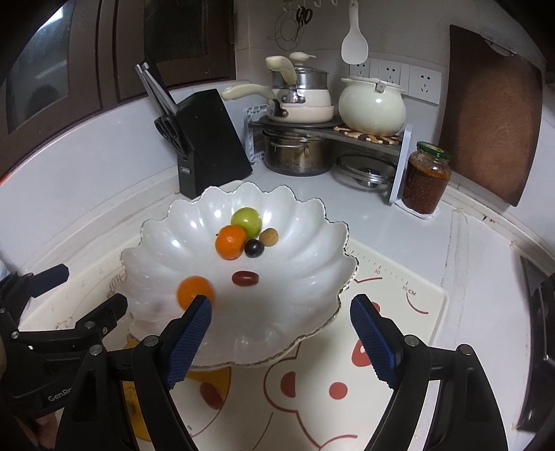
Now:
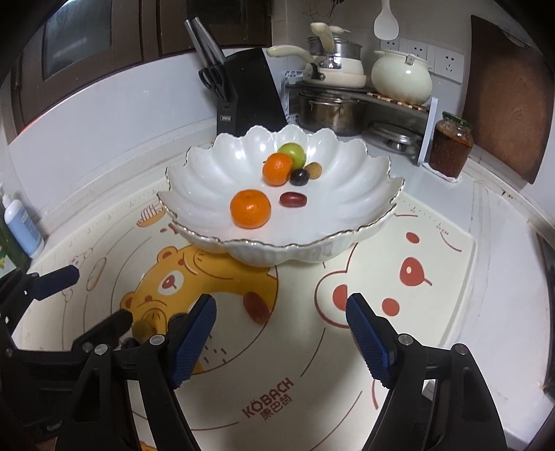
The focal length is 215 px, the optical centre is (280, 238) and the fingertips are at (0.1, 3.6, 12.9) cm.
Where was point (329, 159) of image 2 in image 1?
[285, 223]
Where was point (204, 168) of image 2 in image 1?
[160, 244]
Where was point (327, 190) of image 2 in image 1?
[283, 261]
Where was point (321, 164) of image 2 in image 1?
[277, 230]
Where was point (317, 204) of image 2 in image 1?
[270, 281]
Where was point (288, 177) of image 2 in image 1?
[242, 250]
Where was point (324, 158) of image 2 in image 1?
[280, 222]
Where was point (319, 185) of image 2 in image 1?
[274, 254]
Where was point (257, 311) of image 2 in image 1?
[212, 400]
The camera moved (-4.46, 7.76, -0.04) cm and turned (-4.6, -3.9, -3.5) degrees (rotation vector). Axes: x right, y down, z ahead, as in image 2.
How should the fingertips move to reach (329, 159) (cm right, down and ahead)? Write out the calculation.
Same point in image 1: (285, 223)
Lens distortion: too large to triangulate
Estimated depth ≈ 32.2 cm
Right of the camera ≈ 7.8 cm
Down from the camera ≈ -12.7 cm
Offset = (right, down, depth) − fingertips = (7.8, -12.7, 32.2) − (0.1, 3.6, 12.9) = (7.7, -16.3, 19.3) cm
If I closed now, would that point be between the fingertips? no
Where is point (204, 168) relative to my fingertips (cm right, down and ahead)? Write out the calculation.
Same point in image 1: (160, 244)
Lens distortion: too large to triangulate
Estimated depth ≈ 29.3 cm
Right of the camera ≈ -11.3 cm
Down from the camera ≈ -10.5 cm
Offset = (right, down, depth) − fingertips = (-11.3, -10.5, 29.3) − (0.1, 3.6, 12.9) = (-11.4, -14.1, 16.4) cm
If I closed now, would that point be between the fingertips? no
